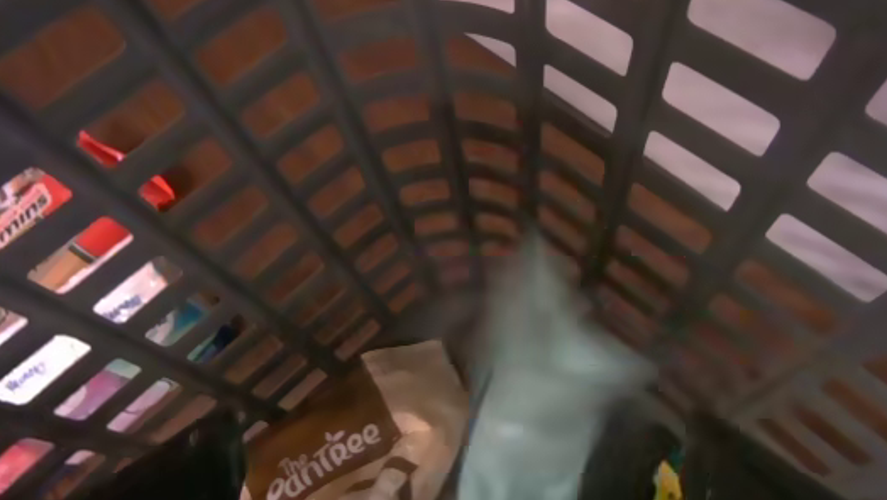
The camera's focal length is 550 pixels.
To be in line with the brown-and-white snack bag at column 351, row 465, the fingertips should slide 49 mm to the left.
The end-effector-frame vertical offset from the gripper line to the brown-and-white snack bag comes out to 118 mm down.
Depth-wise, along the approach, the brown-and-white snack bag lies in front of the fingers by 102 mm.
